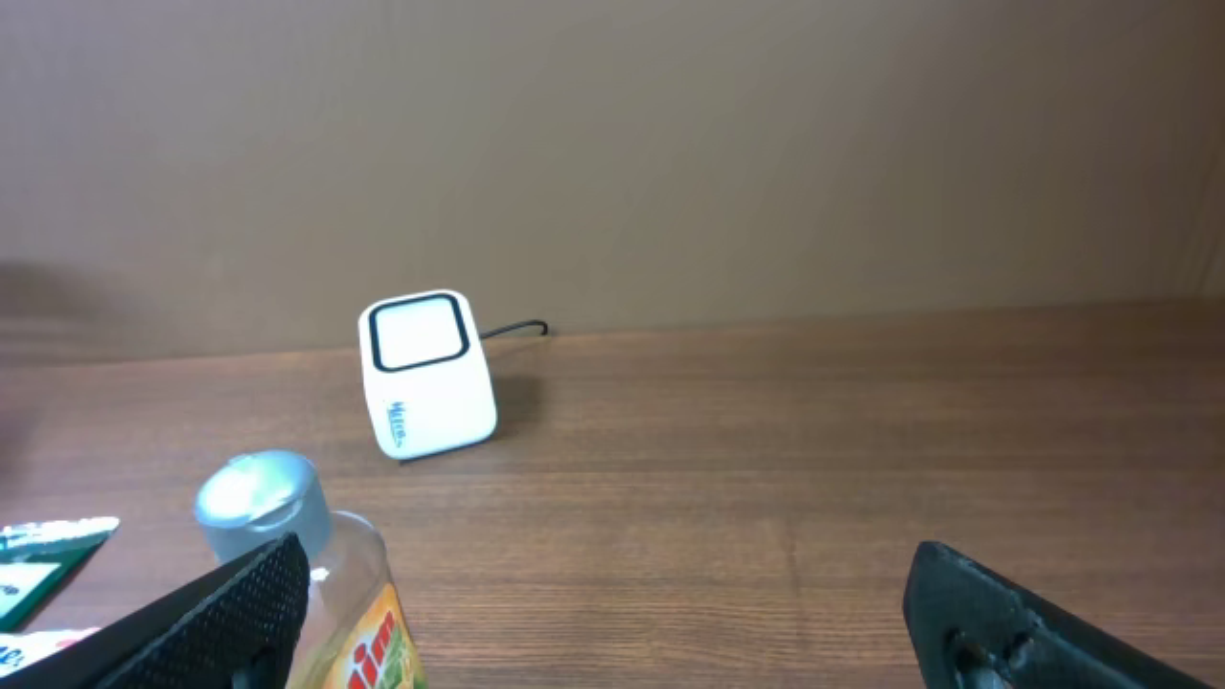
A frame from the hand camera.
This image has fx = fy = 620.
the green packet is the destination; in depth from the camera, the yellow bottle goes farther
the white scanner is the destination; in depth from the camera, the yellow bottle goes farther
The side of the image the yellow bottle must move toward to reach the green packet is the left.
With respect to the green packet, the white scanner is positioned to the right in the frame.
